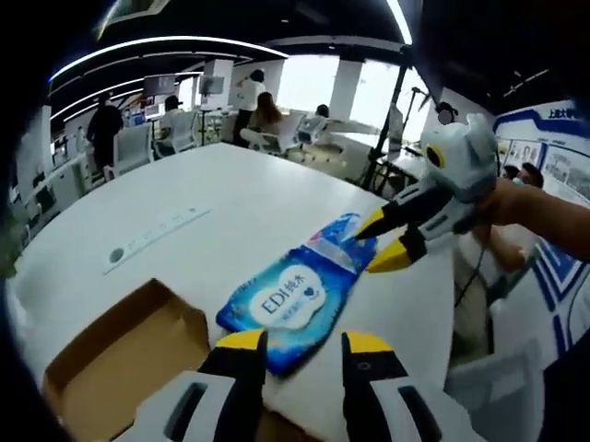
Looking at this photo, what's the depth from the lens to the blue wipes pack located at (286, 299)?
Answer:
Around 9 inches.
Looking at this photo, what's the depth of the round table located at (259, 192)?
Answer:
Around 20 inches.
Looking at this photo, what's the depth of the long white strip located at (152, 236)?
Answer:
Around 13 inches.
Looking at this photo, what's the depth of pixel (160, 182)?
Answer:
Around 20 inches.
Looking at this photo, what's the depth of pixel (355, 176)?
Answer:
Around 86 inches.
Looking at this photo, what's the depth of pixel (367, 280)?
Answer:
Around 13 inches.
